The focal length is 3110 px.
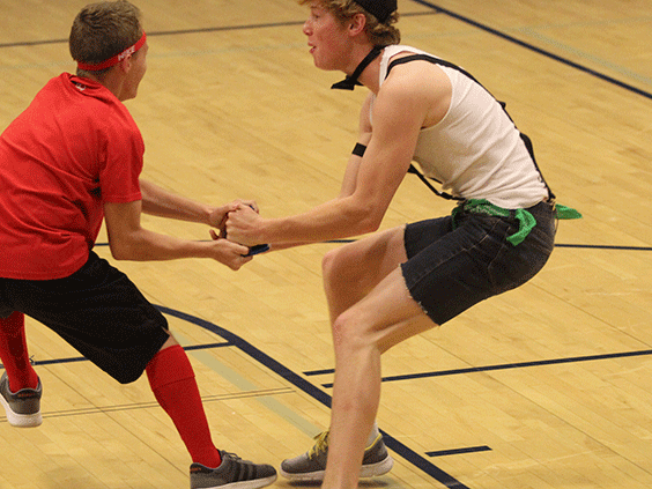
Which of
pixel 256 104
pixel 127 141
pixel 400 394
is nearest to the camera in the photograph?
pixel 127 141

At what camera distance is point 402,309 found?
319 inches

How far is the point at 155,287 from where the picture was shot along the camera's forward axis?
12.2 meters

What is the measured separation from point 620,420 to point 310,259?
10.5 ft

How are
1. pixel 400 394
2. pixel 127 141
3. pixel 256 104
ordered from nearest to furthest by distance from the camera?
pixel 127 141 → pixel 400 394 → pixel 256 104

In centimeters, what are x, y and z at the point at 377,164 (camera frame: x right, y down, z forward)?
(13, -20, 799)

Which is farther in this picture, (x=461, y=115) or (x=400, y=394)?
(x=400, y=394)

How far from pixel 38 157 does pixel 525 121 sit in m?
8.93

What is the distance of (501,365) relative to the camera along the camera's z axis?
10.7 meters

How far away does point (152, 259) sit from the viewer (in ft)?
26.9

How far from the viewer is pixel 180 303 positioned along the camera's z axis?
466 inches

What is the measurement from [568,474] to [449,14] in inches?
481

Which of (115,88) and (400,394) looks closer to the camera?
(115,88)

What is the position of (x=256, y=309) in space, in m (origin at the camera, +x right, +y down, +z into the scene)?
(-0.26, 0.24, 11.75)

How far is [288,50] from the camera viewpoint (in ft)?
63.6

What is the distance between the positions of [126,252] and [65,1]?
13430 millimetres

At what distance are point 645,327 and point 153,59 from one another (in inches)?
309

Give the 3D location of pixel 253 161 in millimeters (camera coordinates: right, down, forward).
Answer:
(-353, -407, 15227)

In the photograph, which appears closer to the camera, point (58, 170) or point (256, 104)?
point (58, 170)

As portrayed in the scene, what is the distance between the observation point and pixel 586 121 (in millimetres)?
16741

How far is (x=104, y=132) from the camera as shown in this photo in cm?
782

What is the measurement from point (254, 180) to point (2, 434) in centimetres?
519

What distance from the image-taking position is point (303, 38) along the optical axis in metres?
20.1
